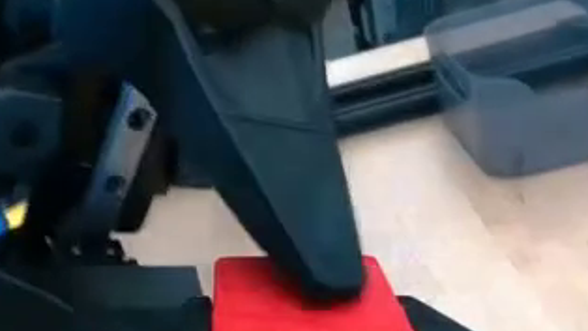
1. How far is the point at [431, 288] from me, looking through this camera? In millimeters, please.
Roughly 371 millimetres from the viewpoint.
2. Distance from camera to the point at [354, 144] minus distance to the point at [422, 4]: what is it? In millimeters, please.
Just about -1568 millimetres.
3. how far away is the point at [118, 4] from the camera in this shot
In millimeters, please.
It's roughly 113 millimetres from the lens.
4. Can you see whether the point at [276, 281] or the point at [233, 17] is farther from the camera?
That would be the point at [233, 17].
